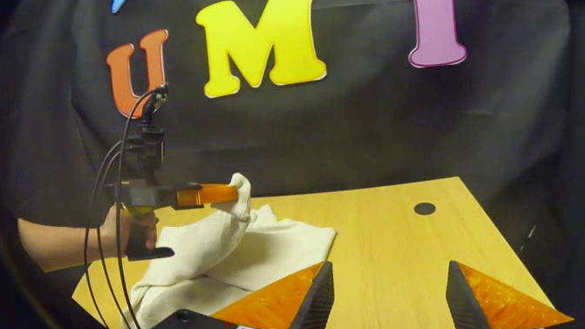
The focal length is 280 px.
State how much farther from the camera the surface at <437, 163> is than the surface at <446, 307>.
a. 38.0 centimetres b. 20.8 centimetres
a
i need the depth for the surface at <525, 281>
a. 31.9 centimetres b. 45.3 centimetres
a
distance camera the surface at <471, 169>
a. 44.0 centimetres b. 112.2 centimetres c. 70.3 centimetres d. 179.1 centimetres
c
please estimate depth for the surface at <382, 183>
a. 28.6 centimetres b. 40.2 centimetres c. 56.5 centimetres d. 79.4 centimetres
d
